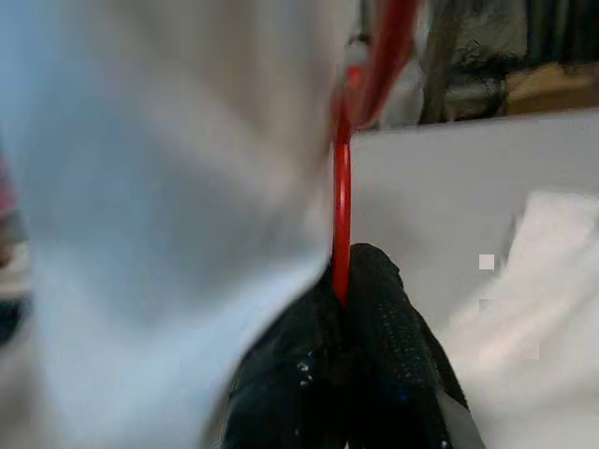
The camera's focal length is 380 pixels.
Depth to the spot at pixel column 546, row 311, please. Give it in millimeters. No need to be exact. Roughly 216 millimetres from the viewpoint.
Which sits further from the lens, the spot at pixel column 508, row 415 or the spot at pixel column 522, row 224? The more distant is the spot at pixel column 522, row 224.
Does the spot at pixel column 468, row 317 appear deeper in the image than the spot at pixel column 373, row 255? yes
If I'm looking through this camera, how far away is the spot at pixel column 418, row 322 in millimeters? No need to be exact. 72 millimetres or so.
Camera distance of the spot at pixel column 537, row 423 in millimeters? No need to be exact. That's 161 millimetres.
